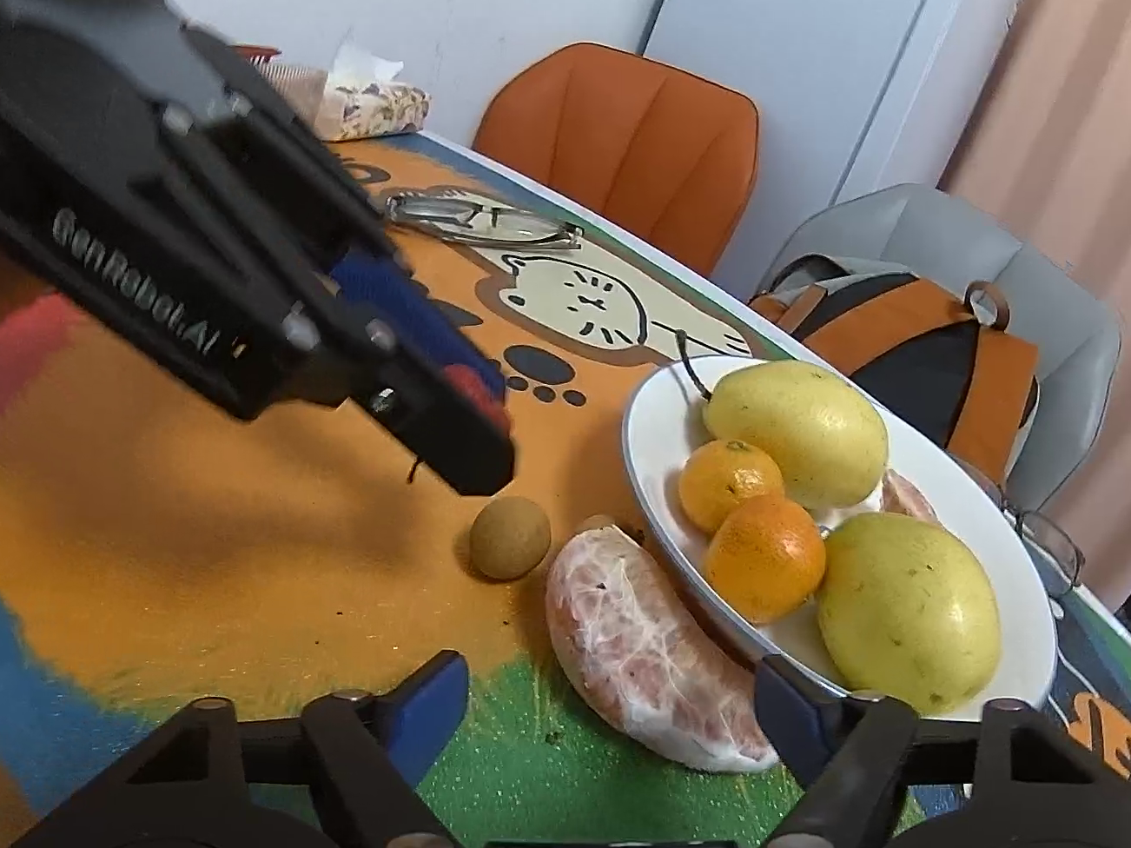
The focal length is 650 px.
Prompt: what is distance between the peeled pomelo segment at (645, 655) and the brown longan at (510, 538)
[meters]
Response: 0.056 meters

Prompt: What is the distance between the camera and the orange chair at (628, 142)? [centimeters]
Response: 99.4 centimeters

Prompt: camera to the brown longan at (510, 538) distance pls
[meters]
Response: 0.199 meters

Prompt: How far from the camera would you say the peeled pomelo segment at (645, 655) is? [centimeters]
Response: 17.7 centimeters

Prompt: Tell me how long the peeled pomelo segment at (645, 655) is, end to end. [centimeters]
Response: 8.3 centimeters

